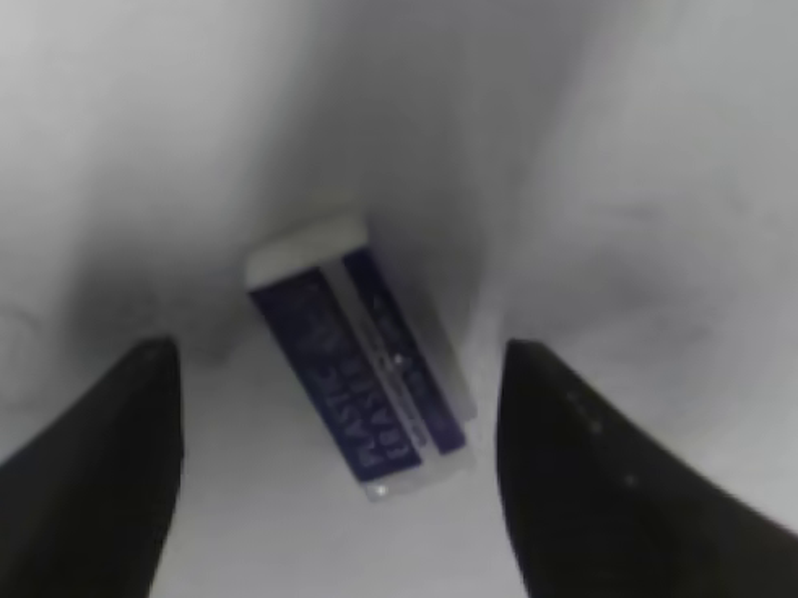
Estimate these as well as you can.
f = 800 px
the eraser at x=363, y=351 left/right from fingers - right: 0.4 cm
